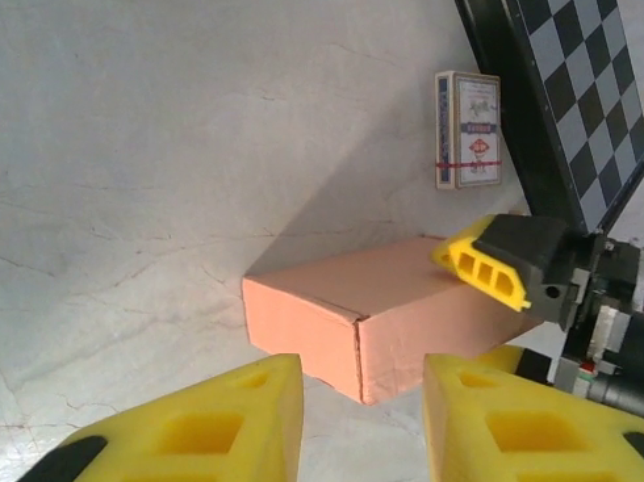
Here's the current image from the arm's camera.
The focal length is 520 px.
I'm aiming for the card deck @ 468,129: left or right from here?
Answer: Should be right.
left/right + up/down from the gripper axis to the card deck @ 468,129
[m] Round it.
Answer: The gripper should go 0.08 m right and 0.06 m down.
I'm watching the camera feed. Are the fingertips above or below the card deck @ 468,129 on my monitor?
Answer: In the photo, the fingertips are below the card deck @ 468,129.
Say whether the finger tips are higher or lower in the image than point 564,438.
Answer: The finger tips are higher in the image.
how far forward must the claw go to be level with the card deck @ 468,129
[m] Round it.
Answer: Estimated 0.30 m.
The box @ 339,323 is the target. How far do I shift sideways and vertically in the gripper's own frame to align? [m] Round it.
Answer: To center the box @ 339,323 on the tool axis, the gripper moves 0.01 m left and 0.08 m down.
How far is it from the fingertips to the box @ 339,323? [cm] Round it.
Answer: 13 cm away.
